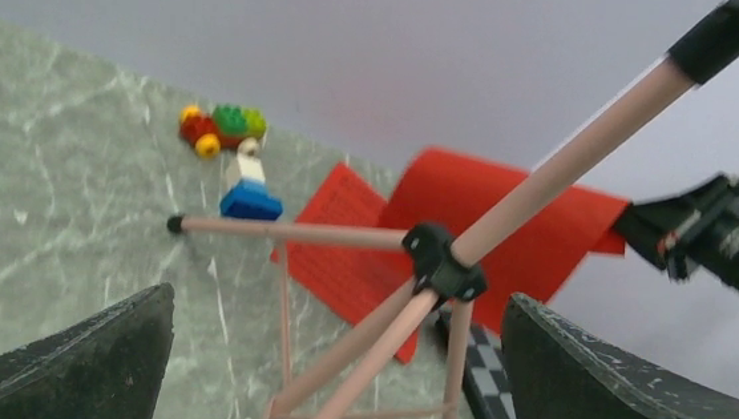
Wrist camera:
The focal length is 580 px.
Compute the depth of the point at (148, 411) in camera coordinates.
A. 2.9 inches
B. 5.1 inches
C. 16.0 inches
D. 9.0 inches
B.
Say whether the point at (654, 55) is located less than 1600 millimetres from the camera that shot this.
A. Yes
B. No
A.
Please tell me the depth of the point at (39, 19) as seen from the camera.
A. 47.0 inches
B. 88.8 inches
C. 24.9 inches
C.
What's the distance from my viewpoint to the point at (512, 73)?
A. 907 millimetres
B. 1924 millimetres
A.
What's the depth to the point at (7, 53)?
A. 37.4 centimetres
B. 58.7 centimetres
B.
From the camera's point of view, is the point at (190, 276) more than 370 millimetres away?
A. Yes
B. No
A.
